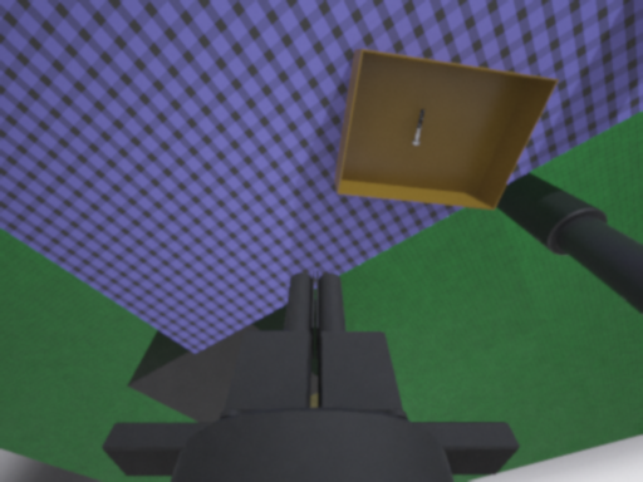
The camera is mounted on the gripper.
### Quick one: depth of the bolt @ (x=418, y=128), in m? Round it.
0.37

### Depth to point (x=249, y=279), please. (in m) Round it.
0.51

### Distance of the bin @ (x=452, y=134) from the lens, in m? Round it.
0.39

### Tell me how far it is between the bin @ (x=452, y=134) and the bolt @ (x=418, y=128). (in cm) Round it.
5

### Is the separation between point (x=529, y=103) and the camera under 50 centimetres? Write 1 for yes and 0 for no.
1

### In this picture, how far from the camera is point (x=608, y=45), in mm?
341

